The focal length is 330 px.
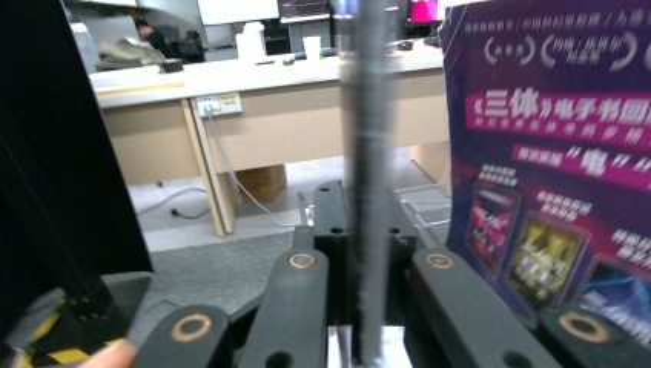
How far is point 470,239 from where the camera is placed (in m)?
0.271

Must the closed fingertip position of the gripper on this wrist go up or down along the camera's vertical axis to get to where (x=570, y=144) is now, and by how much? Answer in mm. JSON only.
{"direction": "up", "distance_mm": 29}

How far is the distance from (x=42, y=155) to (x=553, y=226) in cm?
123.5

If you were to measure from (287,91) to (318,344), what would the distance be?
4.553ft

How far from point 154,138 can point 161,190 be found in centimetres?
87.5

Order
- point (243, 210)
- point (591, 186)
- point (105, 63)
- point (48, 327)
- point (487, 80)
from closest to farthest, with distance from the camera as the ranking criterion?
point (591, 186)
point (487, 80)
point (48, 327)
point (105, 63)
point (243, 210)

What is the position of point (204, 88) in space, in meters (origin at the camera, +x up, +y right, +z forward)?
(0.377, -0.469, 1.299)

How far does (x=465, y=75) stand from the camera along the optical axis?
222 millimetres

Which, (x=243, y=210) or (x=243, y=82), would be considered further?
(x=243, y=210)

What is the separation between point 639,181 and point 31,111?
122.5cm

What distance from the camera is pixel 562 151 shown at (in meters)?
0.182

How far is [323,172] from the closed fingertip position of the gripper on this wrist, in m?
2.111

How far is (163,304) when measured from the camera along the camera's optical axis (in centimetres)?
126.1

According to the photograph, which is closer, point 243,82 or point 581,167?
point 581,167

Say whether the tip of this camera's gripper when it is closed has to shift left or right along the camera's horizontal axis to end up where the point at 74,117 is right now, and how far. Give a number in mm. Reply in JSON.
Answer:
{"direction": "left", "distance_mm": 715}

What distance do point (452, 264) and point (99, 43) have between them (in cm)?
535.3

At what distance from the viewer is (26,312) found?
1093 millimetres

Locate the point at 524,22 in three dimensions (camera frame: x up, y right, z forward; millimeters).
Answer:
(87, 107, 176)

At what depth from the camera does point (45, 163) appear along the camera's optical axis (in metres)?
0.977

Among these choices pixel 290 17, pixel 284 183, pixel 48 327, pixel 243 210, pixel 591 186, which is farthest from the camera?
pixel 284 183

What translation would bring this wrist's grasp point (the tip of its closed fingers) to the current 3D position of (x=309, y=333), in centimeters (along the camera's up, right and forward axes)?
(-1.7, -1.2, -5.9)

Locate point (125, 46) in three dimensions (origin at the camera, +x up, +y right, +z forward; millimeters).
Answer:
(632, -915, 1513)

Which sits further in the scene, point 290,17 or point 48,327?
point 290,17

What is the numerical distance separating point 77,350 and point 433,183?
176.6 centimetres

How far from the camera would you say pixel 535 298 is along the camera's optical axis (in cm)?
21.1

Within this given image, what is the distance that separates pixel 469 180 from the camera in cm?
25.9

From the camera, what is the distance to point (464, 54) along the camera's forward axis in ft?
0.708
